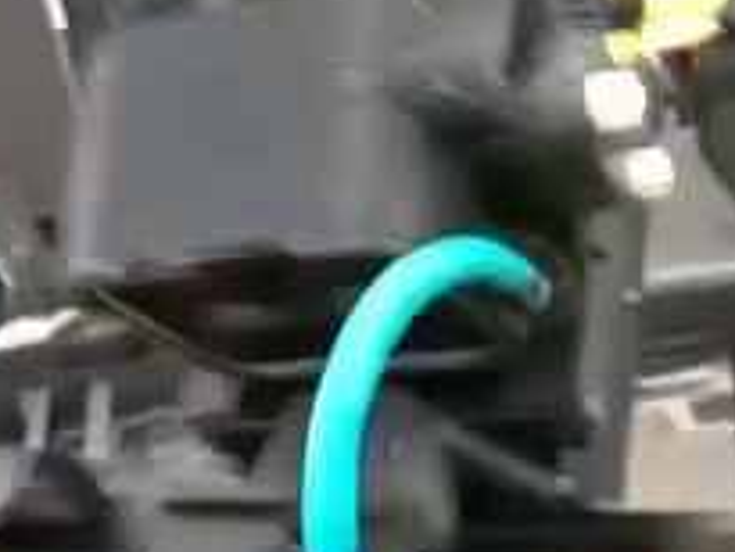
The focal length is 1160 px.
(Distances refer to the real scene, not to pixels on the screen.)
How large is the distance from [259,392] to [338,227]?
50mm

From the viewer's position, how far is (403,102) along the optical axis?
0.413ft

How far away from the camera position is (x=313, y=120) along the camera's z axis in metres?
0.126

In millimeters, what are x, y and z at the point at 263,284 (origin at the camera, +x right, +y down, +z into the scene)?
(-12, 1, 130)

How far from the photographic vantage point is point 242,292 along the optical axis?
0.132m

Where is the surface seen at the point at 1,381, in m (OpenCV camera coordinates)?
(-0.625, 0.178, 1.909)

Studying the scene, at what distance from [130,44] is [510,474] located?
0.249 ft

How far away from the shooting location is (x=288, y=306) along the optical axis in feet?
0.448

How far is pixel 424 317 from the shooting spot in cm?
15.3

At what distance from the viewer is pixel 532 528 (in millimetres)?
159

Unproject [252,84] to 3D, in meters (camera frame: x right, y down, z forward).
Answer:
(-0.013, -0.021, 0.129)

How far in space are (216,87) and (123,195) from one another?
1.6 cm

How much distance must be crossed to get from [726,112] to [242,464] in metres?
0.374

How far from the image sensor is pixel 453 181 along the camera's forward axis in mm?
130

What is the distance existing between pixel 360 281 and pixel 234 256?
1.5 cm

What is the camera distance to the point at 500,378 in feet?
0.530

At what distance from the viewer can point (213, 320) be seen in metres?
0.141
